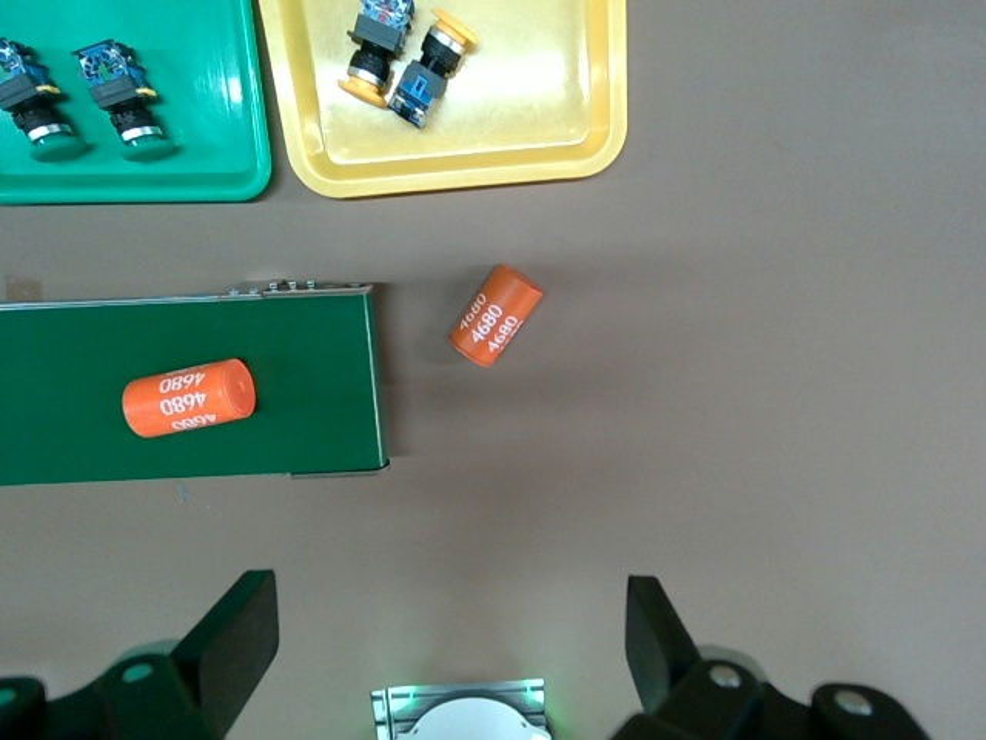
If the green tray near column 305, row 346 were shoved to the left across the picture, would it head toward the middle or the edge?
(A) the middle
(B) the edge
B

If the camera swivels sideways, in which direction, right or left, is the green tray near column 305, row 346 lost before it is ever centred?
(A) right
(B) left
A

